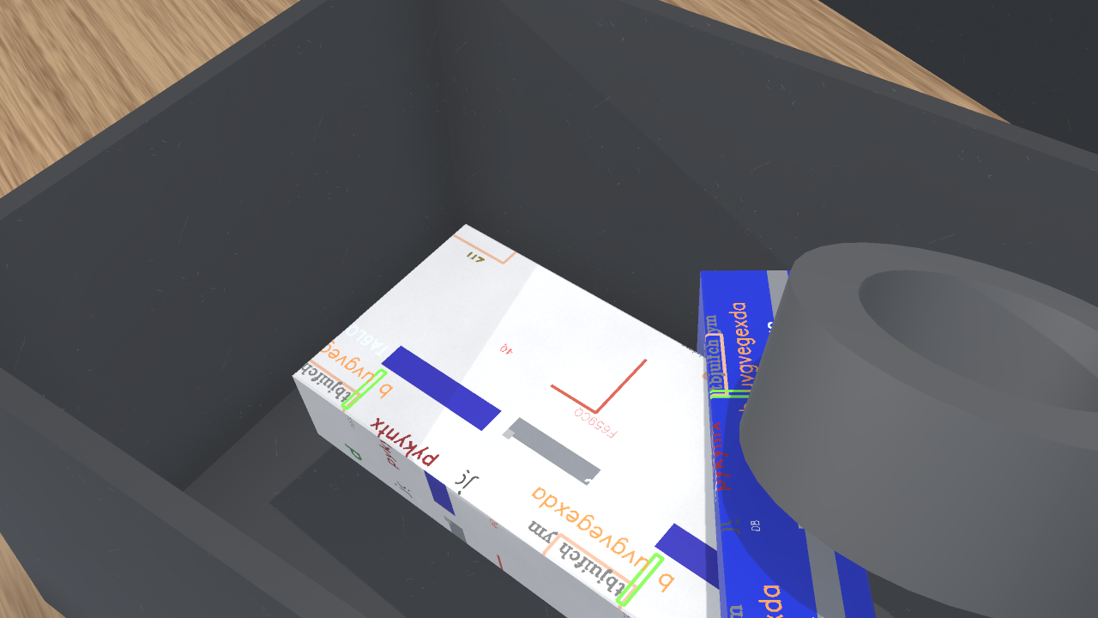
The range from the camera to the box at x=533, y=429 is 37.9 centimetres.
The depth at pixel x=533, y=515 is 35.8 centimetres.
The depth of pixel x=404, y=234 is 55.1 centimetres.
Pixel x=757, y=28 sits 72.1 centimetres from the camera.
The depth of pixel x=690, y=1 is 74.4 centimetres.
